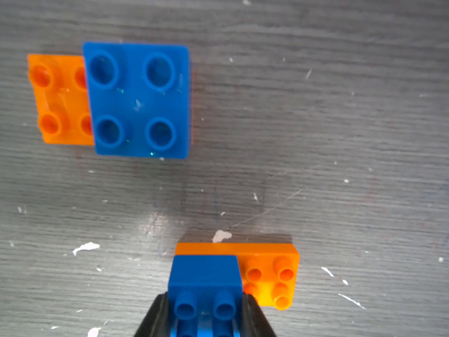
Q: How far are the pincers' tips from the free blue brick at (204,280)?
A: ~1.8 cm
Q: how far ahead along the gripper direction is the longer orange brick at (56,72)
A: ~2.4 cm
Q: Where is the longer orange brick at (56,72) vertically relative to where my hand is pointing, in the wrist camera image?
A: 8.9 cm up
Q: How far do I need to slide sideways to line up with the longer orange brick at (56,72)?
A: 6.0 cm left
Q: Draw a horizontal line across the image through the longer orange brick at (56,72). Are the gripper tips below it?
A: yes
